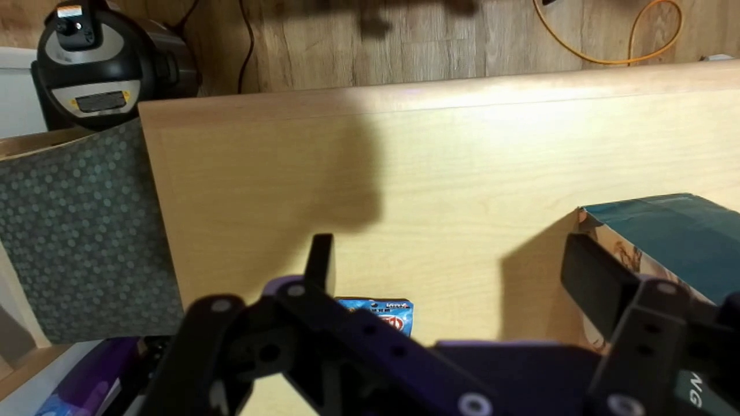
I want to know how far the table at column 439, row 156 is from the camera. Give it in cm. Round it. about 43 cm
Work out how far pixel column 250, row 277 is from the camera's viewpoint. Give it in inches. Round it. about 19 in
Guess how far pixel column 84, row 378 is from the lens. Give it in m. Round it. about 1.13 m
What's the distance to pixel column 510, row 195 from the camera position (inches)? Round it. about 17 in
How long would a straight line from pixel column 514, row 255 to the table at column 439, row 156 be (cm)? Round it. about 14 cm
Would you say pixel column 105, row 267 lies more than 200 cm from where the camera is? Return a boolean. false
